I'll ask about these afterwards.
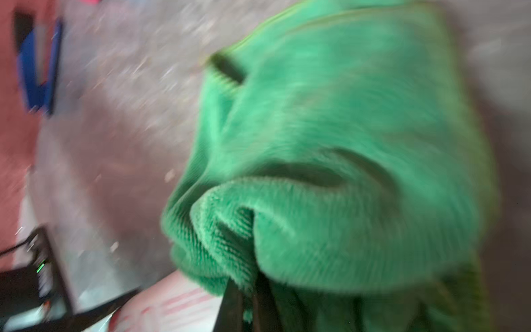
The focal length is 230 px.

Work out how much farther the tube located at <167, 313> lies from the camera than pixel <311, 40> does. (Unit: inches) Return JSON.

{"result_in": 1.1}

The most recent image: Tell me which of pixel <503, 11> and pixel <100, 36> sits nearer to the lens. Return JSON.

{"result": "pixel <503, 11>"}

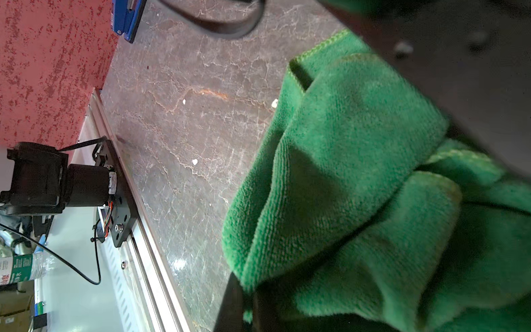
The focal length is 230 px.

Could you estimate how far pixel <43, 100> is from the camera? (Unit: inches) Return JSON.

{"result_in": 19.1}

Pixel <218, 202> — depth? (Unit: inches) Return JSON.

{"result_in": 8.9}

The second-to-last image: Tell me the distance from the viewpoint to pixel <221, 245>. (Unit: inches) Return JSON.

{"result_in": 3.4}

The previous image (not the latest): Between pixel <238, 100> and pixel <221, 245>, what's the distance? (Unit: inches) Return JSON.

{"result_in": 2.8}

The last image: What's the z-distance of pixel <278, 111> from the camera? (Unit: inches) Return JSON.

{"result_in": 6.9}

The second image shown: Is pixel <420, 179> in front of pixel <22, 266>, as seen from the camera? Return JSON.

{"result": true}

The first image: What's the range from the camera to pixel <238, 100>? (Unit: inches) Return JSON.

{"result_in": 4.7}

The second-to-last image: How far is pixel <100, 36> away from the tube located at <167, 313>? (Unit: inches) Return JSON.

{"result_in": 11.8}

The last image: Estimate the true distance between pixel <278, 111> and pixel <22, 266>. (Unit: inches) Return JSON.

{"result_in": 31.7}

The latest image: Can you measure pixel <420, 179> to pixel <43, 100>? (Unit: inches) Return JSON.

{"result_in": 28.3}

